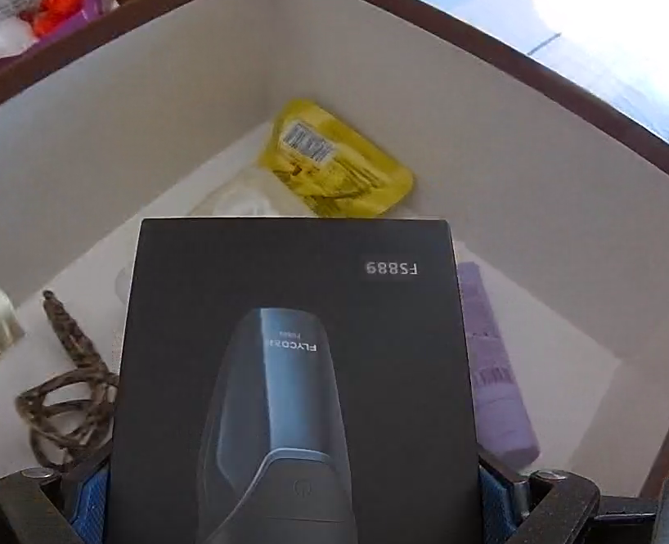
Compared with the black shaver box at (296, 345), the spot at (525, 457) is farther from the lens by 13 centimetres.
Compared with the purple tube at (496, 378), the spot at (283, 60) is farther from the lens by 5 centimetres.
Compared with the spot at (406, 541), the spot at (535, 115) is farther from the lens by 15 centimetres.
